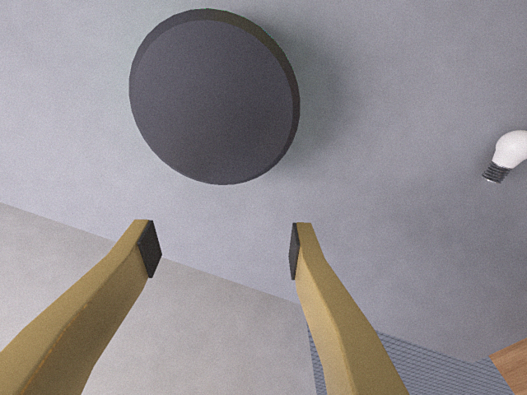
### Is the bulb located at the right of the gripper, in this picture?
yes

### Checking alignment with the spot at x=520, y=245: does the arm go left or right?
right

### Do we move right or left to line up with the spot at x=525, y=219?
right

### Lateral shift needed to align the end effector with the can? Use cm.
left 0.3 cm

